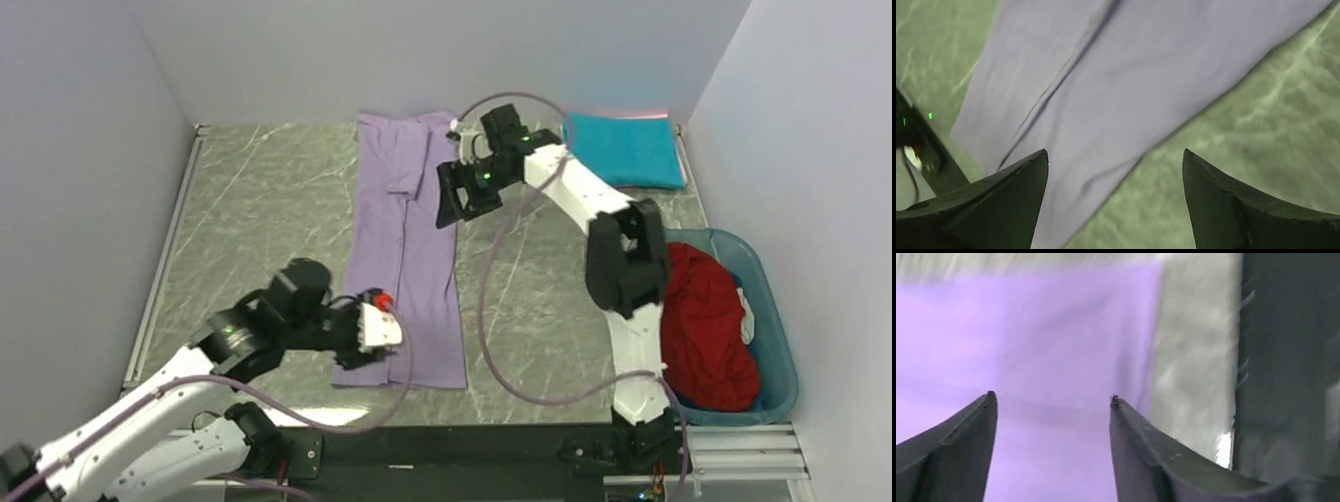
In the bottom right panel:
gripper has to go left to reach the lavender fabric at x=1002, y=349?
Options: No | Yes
Yes
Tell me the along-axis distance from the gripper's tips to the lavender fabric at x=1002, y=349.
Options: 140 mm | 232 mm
140 mm
